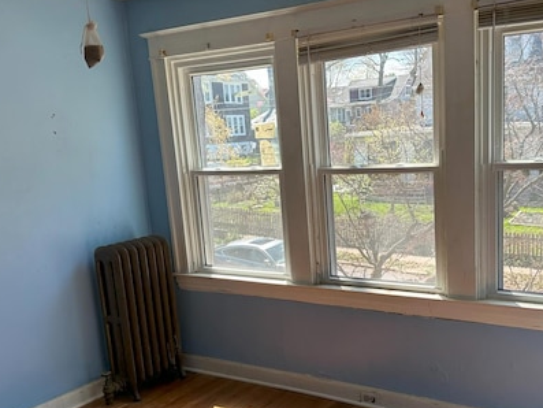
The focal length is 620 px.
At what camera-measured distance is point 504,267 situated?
9.65ft

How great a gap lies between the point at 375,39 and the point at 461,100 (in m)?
0.55

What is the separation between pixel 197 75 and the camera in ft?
12.8

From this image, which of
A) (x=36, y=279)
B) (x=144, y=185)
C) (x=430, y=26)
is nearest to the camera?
(x=430, y=26)

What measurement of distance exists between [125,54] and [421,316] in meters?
2.43

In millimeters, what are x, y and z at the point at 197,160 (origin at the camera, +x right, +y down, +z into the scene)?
(-465, -269, 3969)

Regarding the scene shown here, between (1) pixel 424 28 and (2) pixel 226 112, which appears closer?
(1) pixel 424 28

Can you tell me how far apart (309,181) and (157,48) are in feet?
4.26

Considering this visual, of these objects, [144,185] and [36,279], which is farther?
[144,185]

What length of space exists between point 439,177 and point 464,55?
0.58m

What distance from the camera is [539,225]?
9.20ft

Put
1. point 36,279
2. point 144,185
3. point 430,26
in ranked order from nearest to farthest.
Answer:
point 430,26, point 36,279, point 144,185

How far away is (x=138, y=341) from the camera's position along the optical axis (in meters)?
3.75

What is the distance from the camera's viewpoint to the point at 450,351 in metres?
3.08

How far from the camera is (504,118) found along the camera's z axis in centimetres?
285

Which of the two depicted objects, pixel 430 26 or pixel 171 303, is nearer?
pixel 430 26

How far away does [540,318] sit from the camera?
2.77 meters

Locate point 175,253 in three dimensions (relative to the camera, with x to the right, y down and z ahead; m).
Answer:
(-0.63, 0.33, 4.07)

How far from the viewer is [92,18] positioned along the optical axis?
12.4 ft

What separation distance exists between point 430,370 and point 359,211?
3.06 ft

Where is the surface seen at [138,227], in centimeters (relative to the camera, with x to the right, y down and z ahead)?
(-86, 16, 407)

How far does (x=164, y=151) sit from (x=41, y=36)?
941mm

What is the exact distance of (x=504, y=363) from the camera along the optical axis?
2.93m
